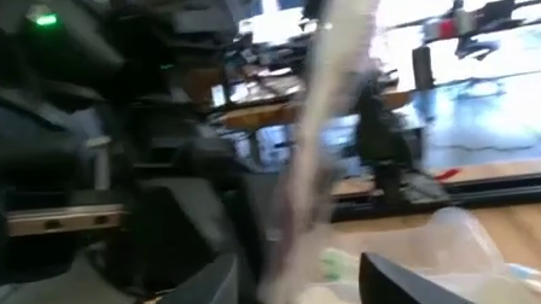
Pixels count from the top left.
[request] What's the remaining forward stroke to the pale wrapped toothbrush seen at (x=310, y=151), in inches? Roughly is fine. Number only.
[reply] 1
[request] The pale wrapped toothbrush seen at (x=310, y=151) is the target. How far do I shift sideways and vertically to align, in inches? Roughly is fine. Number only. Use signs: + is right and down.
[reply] 0, -1
